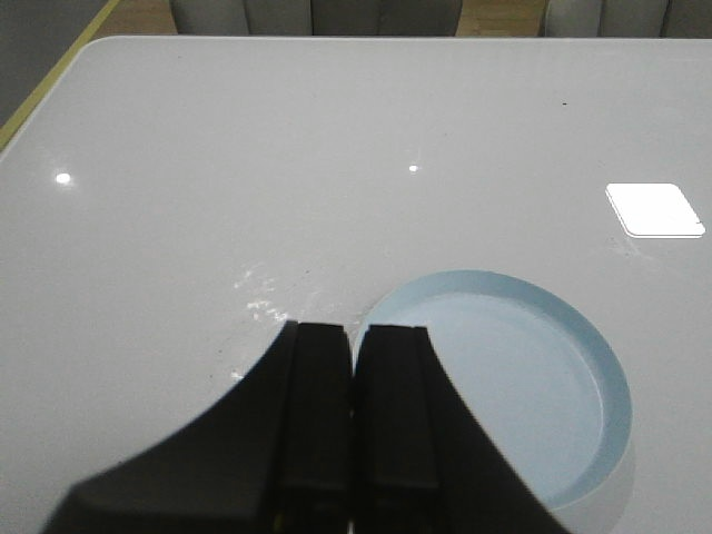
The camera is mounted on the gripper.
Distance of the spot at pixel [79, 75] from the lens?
69.8 cm
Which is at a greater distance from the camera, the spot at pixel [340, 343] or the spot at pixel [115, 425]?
the spot at pixel [115, 425]
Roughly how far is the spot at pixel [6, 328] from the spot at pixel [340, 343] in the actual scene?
40.7 cm
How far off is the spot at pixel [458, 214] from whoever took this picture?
51.5 cm
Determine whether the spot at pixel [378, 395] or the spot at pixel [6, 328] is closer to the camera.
the spot at pixel [378, 395]
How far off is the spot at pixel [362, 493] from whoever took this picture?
7.5 cm
